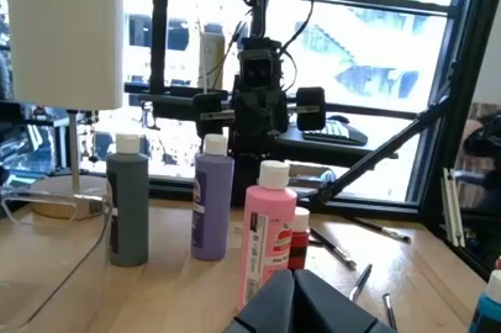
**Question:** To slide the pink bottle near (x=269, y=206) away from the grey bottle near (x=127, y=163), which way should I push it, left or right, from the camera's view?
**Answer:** Right.

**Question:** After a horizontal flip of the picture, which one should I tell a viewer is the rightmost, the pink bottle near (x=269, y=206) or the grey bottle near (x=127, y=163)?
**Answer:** The grey bottle.

